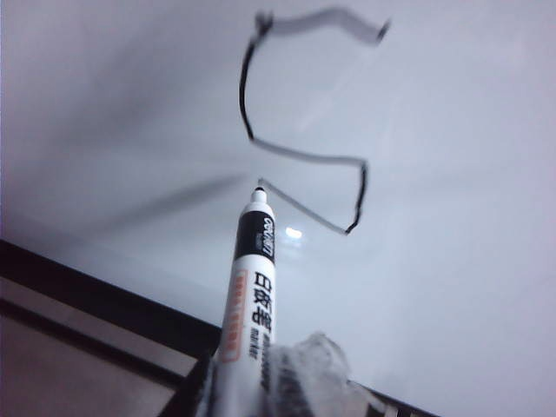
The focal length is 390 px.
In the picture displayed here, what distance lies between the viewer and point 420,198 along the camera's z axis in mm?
184

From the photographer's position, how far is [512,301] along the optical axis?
21.7cm

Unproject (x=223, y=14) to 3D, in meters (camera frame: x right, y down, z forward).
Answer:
(-0.022, -0.072, 0.148)

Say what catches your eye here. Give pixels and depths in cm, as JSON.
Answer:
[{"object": "marker pen", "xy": [254, 287], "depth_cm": 11.4}]

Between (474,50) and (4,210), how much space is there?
43.1cm

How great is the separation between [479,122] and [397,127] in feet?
0.097

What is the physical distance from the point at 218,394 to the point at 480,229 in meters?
0.148

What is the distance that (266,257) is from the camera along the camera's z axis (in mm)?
129

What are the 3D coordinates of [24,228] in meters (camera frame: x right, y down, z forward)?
(-0.265, 0.021, 0.408)

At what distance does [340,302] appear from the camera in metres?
0.288

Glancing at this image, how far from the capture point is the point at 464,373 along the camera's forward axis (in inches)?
11.89

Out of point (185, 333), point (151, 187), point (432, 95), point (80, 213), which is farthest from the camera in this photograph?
point (185, 333)

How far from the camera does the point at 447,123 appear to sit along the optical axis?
5.92 inches

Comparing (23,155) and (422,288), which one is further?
(23,155)

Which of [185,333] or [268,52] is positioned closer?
[268,52]

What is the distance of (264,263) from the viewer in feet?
0.411

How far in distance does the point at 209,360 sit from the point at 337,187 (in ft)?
0.395

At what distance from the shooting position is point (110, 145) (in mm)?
240
